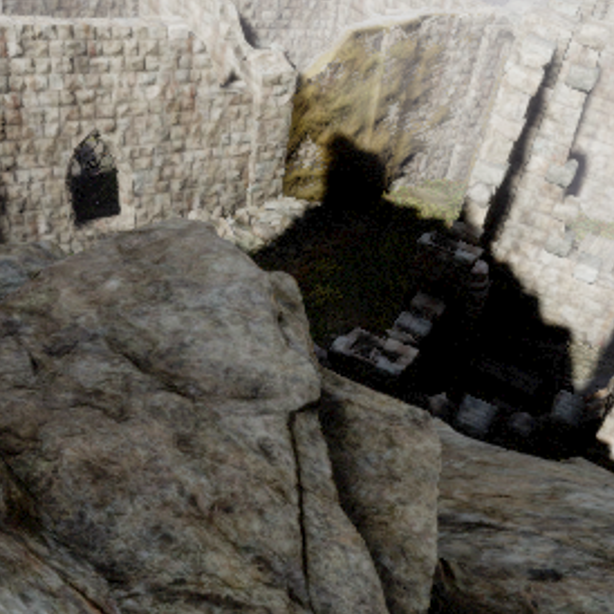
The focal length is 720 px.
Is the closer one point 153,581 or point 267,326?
point 153,581

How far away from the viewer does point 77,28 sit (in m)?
20.3

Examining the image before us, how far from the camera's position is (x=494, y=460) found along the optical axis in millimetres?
8107

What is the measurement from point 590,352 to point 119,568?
67.6ft

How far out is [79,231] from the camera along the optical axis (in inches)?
921

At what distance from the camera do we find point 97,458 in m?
3.66

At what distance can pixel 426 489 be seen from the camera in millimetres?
4399

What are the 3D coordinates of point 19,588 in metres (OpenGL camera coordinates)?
(-1.09, -1.07, -2.63)

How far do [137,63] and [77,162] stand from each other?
7.47 meters

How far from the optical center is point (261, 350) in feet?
15.8

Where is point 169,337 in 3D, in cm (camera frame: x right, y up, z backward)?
(-90, -24, -483)

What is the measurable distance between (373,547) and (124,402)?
165cm

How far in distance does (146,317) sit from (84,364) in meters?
0.69

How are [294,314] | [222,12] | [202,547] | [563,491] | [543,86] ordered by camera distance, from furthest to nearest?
[222,12] → [543,86] → [563,491] → [294,314] → [202,547]

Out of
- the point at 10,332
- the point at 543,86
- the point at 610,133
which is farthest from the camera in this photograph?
the point at 610,133

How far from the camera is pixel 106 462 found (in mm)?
3651

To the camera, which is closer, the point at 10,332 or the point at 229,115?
the point at 10,332

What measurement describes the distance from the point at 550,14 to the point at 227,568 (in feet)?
62.3

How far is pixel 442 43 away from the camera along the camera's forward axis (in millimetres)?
27252

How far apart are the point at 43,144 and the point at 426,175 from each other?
50.4ft

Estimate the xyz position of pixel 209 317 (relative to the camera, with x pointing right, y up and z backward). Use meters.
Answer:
(-0.66, -0.11, -5.08)

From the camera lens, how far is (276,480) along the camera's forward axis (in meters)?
3.78
